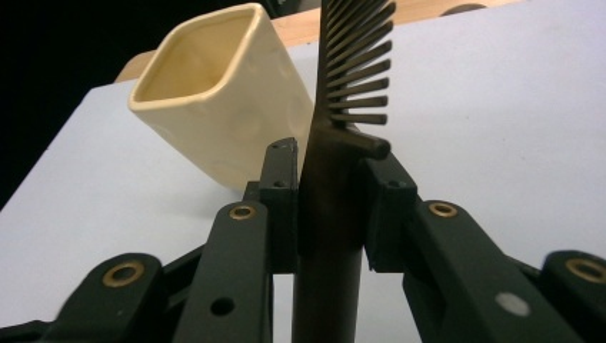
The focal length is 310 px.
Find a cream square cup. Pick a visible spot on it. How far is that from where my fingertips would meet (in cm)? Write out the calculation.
Where the fingertips would meet: pixel (327, 189), depth: about 11.2 cm
Cream square cup: pixel (219, 96), depth: about 15.9 cm
Ahead = object depth - fingertip depth = 15.9 - 11.2 = 4.7 cm
Right of the fingertips: about -5.1 cm
Down from the fingertips: about -4.5 cm
Straight-line distance = sqrt(ahead^2 + right^2 + down^2) = sqrt(4.7^2 + (-5.1)^2 + (-4.5)^2) = 8.3 cm
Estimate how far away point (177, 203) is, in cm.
29.0
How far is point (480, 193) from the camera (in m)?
0.190
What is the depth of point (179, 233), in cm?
26.9
